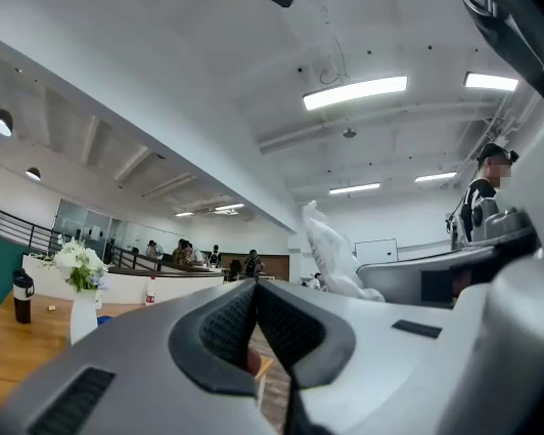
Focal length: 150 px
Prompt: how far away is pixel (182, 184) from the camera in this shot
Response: Around 442.3 centimetres

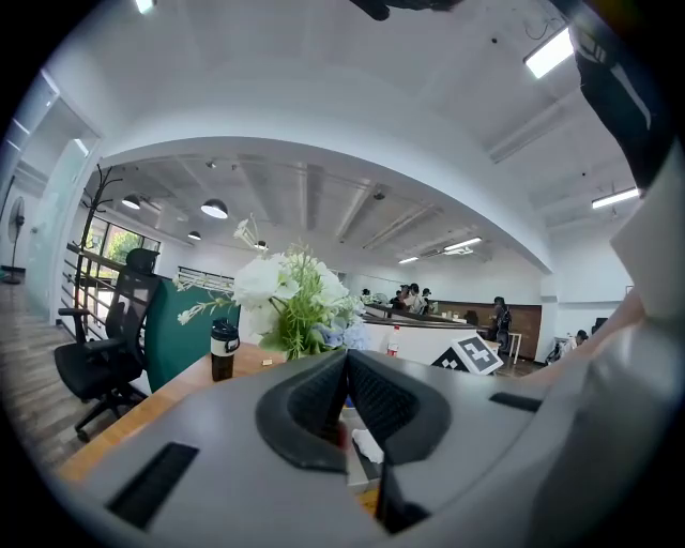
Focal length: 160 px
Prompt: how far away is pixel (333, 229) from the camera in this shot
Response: Around 611.7 centimetres

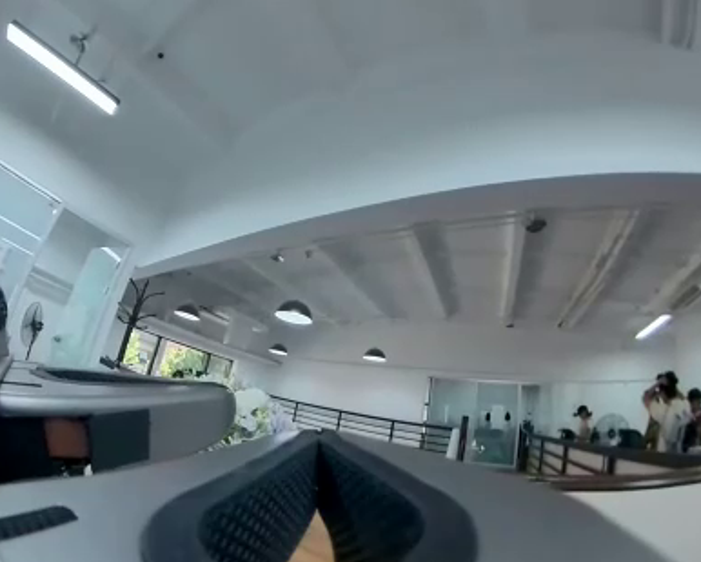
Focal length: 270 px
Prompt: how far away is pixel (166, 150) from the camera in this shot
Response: Around 275.3 centimetres

